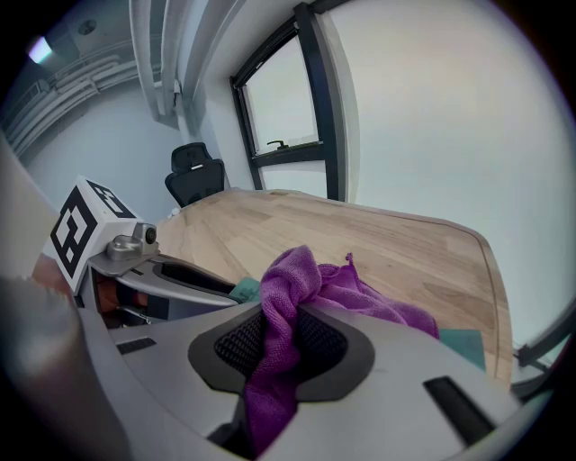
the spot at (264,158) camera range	111.0 centimeters
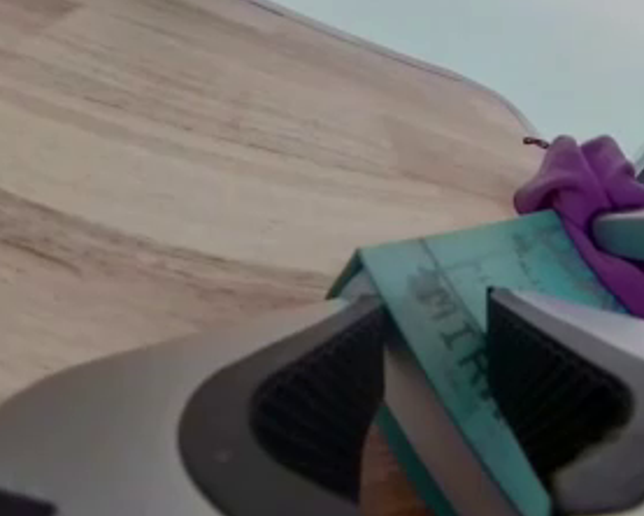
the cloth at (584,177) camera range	15.9 centimeters
